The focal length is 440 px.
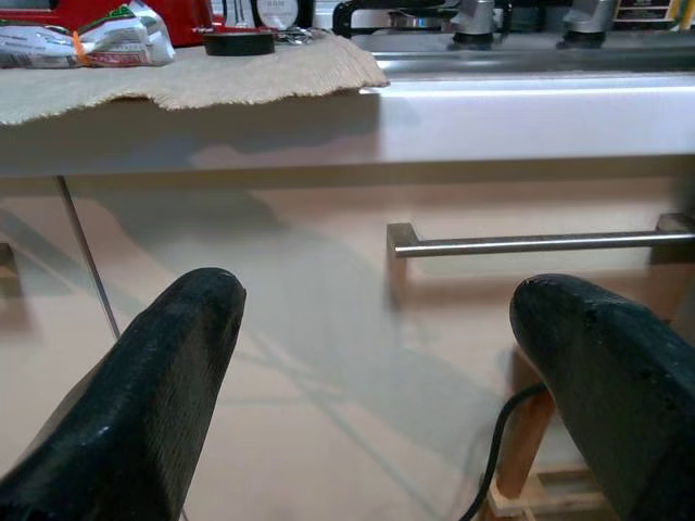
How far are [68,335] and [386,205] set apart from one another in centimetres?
23.3

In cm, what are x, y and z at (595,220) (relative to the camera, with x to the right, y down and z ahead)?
(15.8, -2.3, 26.8)

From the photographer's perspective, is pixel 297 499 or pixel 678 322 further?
pixel 297 499

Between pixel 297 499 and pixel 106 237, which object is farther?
pixel 297 499

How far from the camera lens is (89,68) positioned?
308 mm

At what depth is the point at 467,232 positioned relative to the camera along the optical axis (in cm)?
26.8

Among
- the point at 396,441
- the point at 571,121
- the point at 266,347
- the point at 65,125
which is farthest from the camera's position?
the point at 396,441

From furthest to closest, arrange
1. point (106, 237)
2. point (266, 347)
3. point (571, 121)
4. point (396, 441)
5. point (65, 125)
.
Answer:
point (396, 441) > point (266, 347) > point (106, 237) > point (571, 121) > point (65, 125)

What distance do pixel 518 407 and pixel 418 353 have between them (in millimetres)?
87

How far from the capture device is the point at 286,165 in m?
0.233

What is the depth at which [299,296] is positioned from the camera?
0.291 m

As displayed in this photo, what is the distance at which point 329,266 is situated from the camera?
0.280m

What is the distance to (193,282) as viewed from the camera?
0.286 feet

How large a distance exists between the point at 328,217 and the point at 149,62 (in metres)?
0.191

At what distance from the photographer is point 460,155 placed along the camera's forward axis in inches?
9.14

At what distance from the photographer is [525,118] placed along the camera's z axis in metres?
0.224

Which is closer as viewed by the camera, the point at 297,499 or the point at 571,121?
the point at 571,121

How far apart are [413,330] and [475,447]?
0.480ft

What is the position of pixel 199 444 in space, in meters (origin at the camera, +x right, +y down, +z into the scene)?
(-0.027, 0.035, 0.081)

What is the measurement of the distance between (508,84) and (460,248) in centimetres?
9.3

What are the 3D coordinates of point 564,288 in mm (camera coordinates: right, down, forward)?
(44, 6, 85)

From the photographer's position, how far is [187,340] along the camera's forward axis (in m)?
0.071

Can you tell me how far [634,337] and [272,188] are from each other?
0.685 feet
